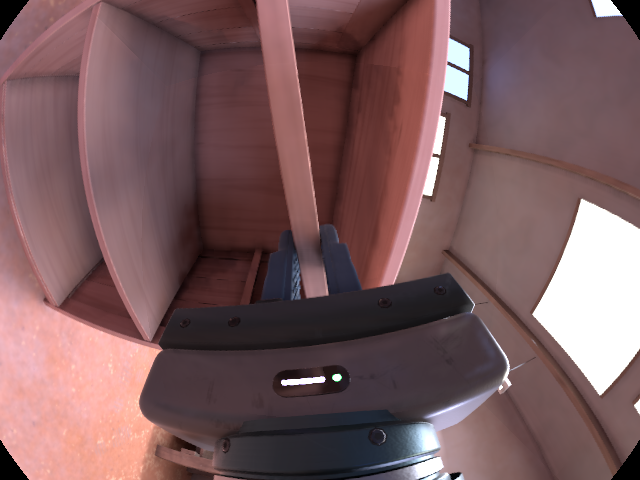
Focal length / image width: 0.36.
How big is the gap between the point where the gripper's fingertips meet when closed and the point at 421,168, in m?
0.121

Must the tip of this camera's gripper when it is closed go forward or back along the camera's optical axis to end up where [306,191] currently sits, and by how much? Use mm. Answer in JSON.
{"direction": "back", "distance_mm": 42}

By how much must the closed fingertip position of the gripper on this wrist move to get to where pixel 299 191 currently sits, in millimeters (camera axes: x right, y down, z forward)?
(-3, -26, -43)

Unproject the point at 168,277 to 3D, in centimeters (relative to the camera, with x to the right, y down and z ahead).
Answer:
(-30.7, 7.6, 38.6)

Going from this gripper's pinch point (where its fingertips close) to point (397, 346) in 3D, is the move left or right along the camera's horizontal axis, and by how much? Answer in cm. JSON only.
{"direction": "right", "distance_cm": 2.9}

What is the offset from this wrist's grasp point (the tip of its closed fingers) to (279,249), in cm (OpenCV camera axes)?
(-1.7, 0.6, -2.7)

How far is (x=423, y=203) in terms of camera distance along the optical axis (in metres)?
2.731

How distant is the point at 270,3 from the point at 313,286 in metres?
0.176

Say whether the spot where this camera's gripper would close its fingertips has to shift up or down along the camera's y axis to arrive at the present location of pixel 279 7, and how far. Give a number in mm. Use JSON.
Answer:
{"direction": "up", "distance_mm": 116}

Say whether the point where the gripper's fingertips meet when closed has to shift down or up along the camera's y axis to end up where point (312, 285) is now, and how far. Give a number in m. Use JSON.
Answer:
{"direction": "down", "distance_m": 0.032}

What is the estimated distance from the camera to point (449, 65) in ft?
6.366

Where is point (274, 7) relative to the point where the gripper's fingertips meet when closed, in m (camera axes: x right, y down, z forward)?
(-0.015, -0.116, -0.094)

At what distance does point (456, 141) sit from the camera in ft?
7.871

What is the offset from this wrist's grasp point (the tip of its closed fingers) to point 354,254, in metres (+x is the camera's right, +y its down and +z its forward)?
(0.063, 0.024, 0.195)

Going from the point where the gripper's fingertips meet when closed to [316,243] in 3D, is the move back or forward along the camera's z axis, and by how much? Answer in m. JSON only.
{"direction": "back", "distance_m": 0.026}

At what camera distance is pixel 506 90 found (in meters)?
1.653

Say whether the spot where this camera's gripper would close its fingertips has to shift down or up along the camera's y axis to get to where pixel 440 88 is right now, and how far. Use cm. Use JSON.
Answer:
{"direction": "up", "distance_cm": 13.2}

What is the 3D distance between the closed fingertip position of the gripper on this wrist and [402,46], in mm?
240
